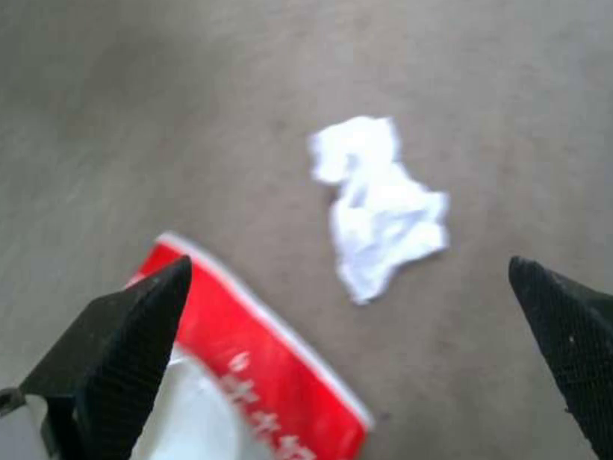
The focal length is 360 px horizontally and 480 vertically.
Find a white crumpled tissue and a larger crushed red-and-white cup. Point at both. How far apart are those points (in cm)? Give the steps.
White crumpled tissue: pixel (376, 205), depth ≈ 27.7 cm
Larger crushed red-and-white cup: pixel (257, 390), depth ≈ 24.1 cm
Difference across the image ≈ 12.8 cm
Depth difference = 27.7 − 24.1 = 3.6 cm
Total distance = √(difference across the image² + depth difference²) = √(12.8² + 3.6²) = 13.3 cm
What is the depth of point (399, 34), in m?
0.325
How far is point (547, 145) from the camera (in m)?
0.321
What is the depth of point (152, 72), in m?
0.287
